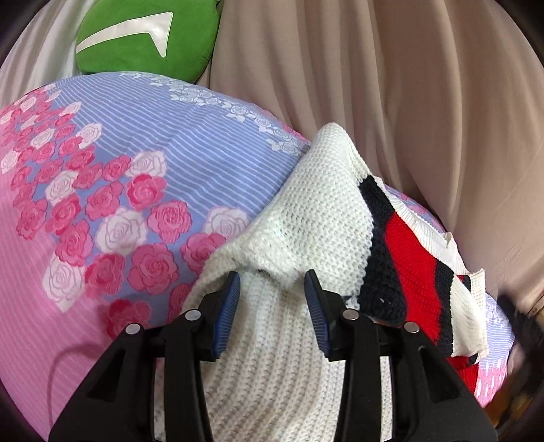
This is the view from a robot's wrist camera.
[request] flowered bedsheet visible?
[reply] Yes.
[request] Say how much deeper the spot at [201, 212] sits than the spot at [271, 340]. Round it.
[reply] Roughly 4 centimetres.
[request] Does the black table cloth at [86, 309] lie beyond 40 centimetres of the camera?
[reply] Can't see any black table cloth.
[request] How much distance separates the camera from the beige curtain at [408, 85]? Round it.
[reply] Roughly 22 centimetres.
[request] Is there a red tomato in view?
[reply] No.
